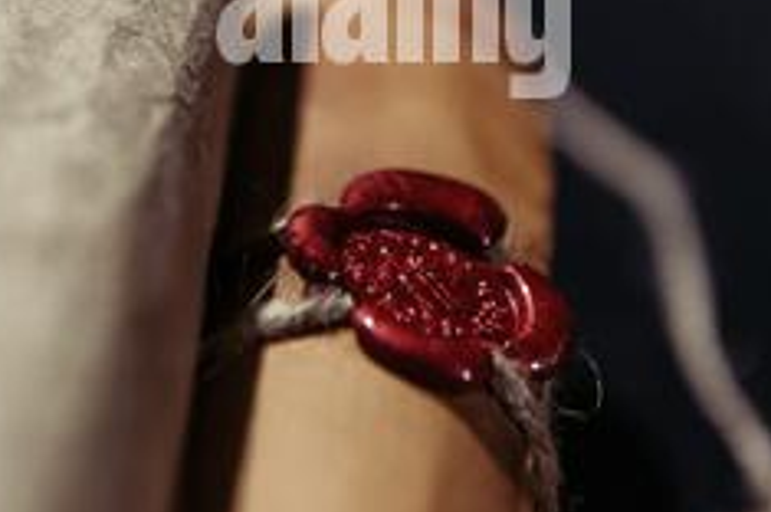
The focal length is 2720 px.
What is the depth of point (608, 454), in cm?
31.2
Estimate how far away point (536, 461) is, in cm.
25.2
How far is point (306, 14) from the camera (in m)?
0.31
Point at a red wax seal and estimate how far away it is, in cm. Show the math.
Position in the image: (431, 277)
Edges: (306, 205), (559, 359)
Apparent span = √((559 − 306)² + (359 − 205)²) = 296 px
Real span ≈ 2.8 cm
Distance from the camera = focal length × real span / apparent span = 2720 × 2.8 / 296 = 25.7 cm
